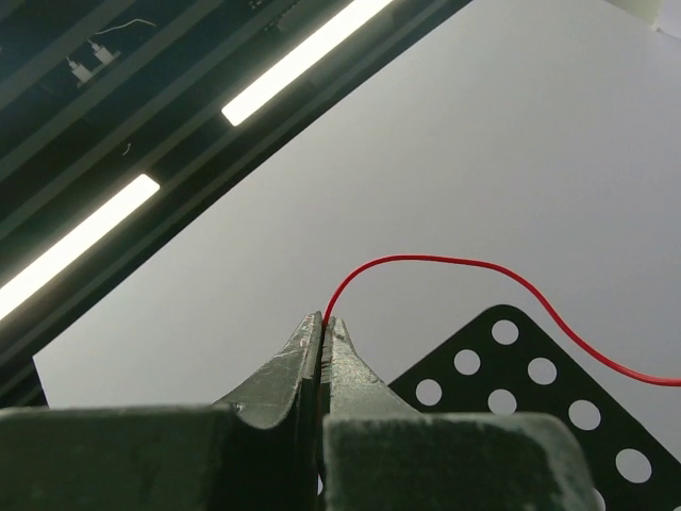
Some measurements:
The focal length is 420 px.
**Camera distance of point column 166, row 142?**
Roughly 155.2 centimetres.

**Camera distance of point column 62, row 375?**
Roughly 72.1 centimetres.

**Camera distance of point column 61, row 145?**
Roughly 134.9 centimetres.

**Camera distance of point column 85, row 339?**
Roughly 73.7 centimetres.

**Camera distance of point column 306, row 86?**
Roughly 177.6 centimetres.

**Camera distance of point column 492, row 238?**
Roughly 60.9 centimetres.

